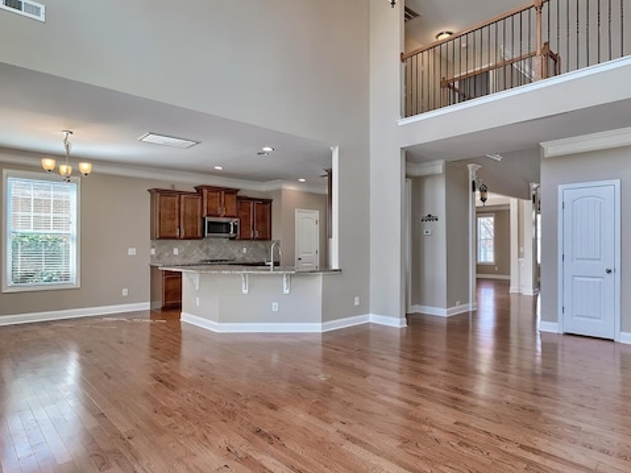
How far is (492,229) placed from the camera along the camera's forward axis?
13.8 m

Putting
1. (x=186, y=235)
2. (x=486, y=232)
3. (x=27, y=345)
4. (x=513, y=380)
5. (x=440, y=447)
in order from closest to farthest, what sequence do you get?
(x=440, y=447)
(x=513, y=380)
(x=27, y=345)
(x=186, y=235)
(x=486, y=232)

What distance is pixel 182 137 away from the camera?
5.36m

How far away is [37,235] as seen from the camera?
6.80 metres

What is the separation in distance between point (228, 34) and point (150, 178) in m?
4.12

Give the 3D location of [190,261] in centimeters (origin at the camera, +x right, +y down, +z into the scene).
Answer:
(-251, 50, 846)

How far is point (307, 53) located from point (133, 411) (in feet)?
14.5

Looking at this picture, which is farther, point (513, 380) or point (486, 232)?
point (486, 232)

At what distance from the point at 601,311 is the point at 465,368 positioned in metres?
2.38

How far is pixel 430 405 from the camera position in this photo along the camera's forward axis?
3.04 meters

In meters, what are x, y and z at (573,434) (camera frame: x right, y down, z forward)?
(1.63, 1.25, 2.51)

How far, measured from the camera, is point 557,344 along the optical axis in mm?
4743

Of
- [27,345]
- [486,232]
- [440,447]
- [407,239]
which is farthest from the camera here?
[486,232]

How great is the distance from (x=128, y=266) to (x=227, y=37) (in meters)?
4.81

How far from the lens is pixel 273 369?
3963mm

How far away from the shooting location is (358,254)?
602cm

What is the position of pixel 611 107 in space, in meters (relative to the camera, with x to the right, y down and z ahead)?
(2.93, -1.27, 3.84)

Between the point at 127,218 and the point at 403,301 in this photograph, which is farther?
the point at 127,218

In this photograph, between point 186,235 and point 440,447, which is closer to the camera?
point 440,447

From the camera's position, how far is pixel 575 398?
3.10m

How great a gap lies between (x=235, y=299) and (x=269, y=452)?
11.0 feet

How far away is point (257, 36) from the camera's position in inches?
187

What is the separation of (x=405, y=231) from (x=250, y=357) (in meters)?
3.11
